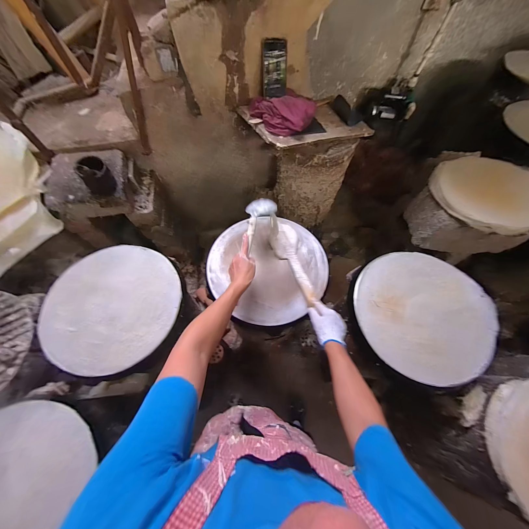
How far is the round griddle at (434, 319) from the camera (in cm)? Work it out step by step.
Edges: (355, 318), (498, 318)
Actual span: about 42.6 cm
Apparent span = 498 - 355 = 143 px
Focal length: about 230 px
Distance = focal length * actual span / apparent span = 230 * 42.6 / 143 = 68.5 cm
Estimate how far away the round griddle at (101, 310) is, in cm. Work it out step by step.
Edges: (39, 310), (179, 310)
Actual span: about 42.4 cm
Apparent span = 179 - 39 = 140 px
Distance = focal length * actual span / apparent span = 230 * 42.4 / 140 = 69.7 cm
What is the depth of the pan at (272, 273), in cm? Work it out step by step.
Edges: (205, 272), (328, 272)
Actual span: about 40.8 cm
Apparent span = 328 - 205 = 123 px
Distance = focal length * actual span / apparent span = 230 * 40.8 / 123 = 76.3 cm
